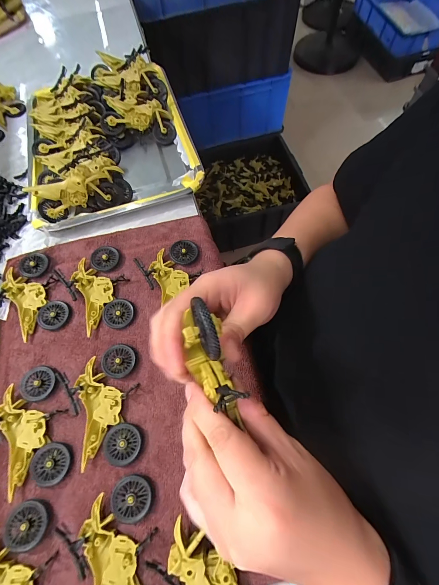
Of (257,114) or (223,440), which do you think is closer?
(223,440)

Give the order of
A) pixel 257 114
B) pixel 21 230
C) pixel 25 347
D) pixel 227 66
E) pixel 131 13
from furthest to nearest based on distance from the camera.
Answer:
pixel 257 114 > pixel 227 66 > pixel 131 13 > pixel 21 230 > pixel 25 347

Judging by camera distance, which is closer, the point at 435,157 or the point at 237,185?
the point at 435,157

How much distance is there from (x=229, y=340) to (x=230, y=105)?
3.929 ft

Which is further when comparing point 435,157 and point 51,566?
point 51,566

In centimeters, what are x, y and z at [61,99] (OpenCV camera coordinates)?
(-26.9, -32.9, 47.3)

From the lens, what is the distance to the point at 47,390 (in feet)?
1.005

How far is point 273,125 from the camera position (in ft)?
4.083

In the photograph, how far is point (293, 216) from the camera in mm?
330

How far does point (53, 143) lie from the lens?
44.5 cm

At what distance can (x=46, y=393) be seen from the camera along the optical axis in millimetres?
305

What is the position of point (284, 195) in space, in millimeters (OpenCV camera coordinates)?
(279, -418, 1193)

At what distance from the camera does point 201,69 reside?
0.954 metres

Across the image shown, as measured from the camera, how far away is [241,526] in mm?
131

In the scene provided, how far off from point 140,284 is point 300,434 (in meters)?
0.251

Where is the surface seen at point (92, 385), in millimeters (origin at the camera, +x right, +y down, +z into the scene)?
(-140, 103, 304)

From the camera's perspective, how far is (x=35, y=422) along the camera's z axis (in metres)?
0.292

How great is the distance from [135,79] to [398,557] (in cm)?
65.4

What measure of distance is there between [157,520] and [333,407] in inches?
7.72

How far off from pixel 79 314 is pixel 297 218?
291 millimetres

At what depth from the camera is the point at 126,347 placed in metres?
0.320

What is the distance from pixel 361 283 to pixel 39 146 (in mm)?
504

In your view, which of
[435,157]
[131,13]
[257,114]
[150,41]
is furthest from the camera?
[257,114]
